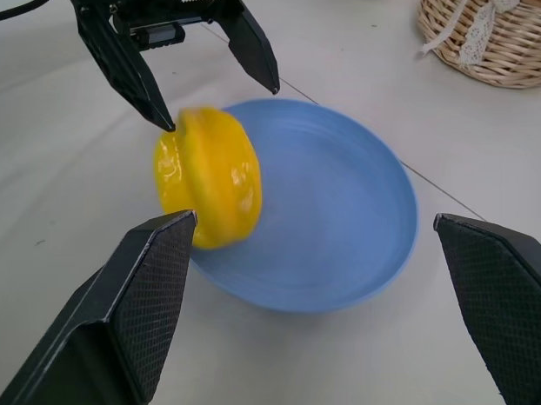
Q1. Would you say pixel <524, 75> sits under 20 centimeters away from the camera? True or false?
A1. False.

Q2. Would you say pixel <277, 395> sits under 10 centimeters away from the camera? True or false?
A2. False.

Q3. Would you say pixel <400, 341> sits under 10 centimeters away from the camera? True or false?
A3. False.

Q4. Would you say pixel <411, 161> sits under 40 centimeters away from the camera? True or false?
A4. True.

